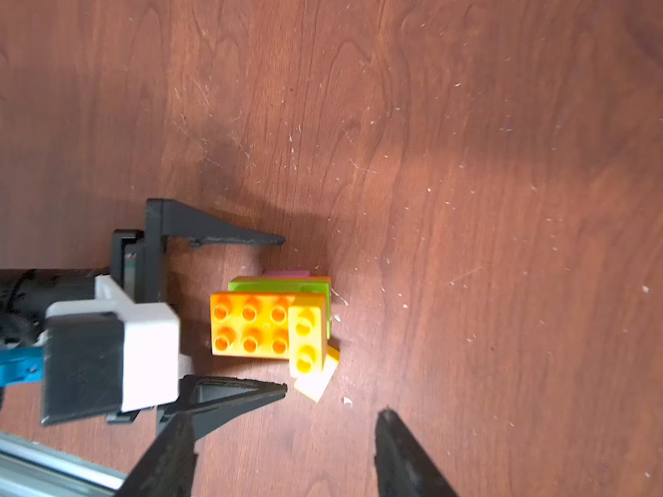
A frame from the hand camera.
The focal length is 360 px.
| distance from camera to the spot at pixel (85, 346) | 5.1 in. |
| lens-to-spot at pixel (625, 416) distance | 10.1 in. |
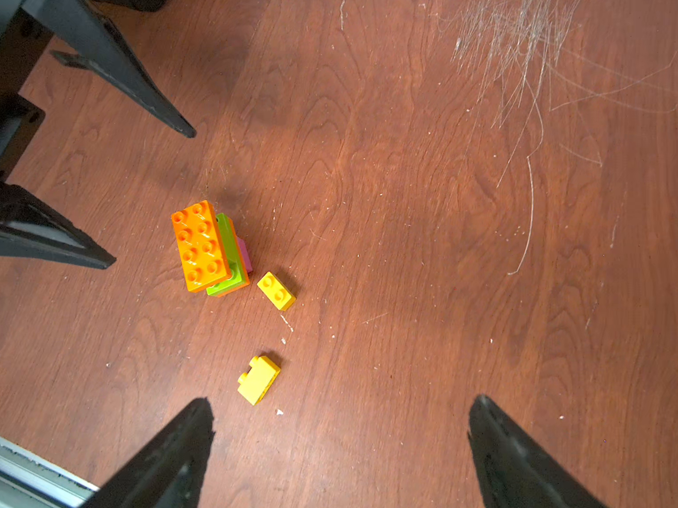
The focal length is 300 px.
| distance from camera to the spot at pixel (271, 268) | 11.5 in. |
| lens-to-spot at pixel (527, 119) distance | 11.7 in. |
